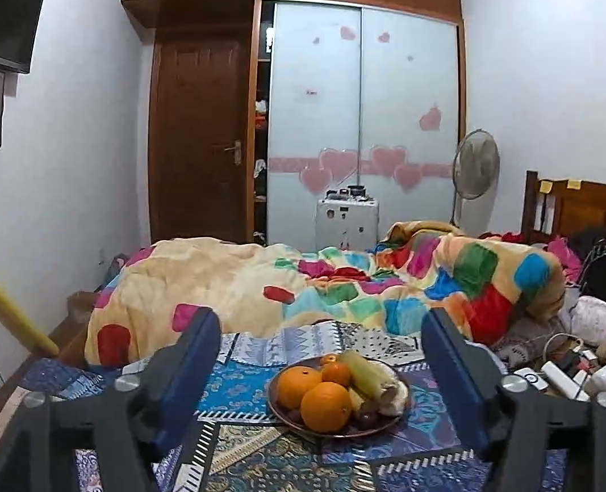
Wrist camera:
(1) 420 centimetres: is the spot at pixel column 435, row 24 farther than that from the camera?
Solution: no
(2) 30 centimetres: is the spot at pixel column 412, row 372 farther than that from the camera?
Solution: yes
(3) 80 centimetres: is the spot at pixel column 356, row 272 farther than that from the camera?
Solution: yes
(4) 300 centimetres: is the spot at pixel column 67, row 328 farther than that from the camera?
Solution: no
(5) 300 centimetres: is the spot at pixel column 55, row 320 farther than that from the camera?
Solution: no
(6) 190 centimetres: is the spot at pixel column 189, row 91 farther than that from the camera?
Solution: yes
